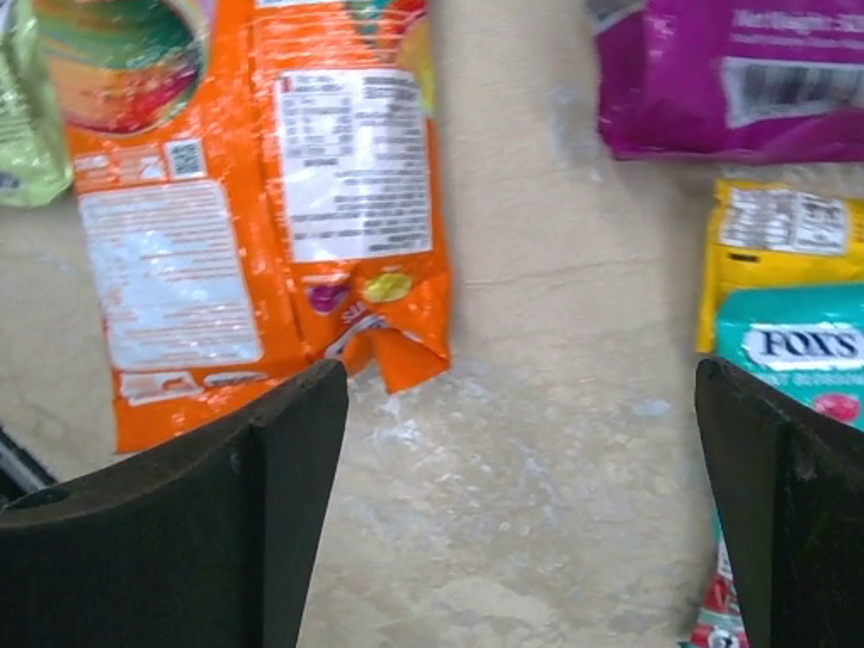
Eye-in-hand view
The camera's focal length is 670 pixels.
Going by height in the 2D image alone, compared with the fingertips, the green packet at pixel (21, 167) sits higher.
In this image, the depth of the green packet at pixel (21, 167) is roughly 23.0 cm.
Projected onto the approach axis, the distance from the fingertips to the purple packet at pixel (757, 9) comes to 10.6 cm.
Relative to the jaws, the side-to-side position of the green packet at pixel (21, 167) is 17.5 cm to the left.
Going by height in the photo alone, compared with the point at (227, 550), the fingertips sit higher.
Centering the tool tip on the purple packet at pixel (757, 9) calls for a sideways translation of 6.9 cm to the right.
